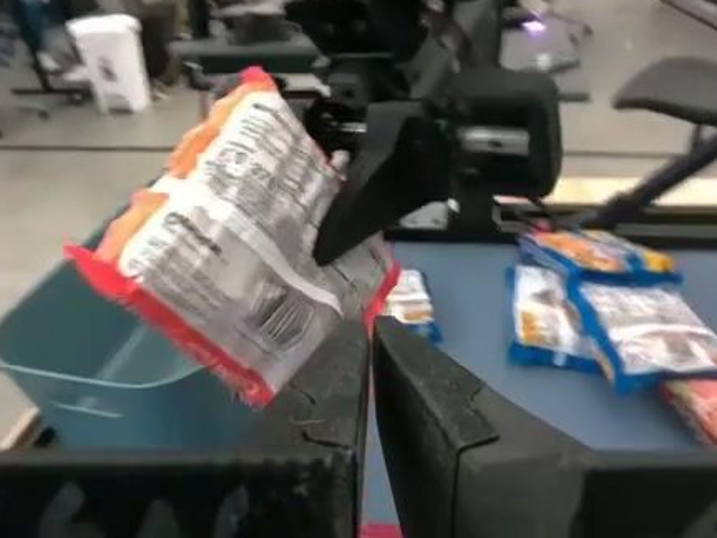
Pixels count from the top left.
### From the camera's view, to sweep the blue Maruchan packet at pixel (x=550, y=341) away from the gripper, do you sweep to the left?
no

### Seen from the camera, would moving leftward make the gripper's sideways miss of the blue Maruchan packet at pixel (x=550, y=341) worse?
yes

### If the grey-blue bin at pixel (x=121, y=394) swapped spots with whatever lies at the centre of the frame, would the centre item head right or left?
left

